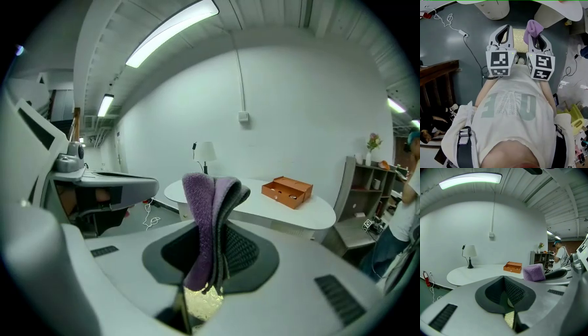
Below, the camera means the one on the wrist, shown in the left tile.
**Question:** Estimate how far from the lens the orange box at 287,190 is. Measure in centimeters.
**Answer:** 53.7 cm.

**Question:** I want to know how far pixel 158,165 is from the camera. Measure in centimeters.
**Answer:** 157.8 cm.

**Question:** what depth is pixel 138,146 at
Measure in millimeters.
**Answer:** 1870 mm.

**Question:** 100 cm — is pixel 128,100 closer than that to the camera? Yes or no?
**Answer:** No.

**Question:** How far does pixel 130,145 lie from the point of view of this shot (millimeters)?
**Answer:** 2101 mm.

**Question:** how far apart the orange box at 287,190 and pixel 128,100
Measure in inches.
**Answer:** 142.8 in.

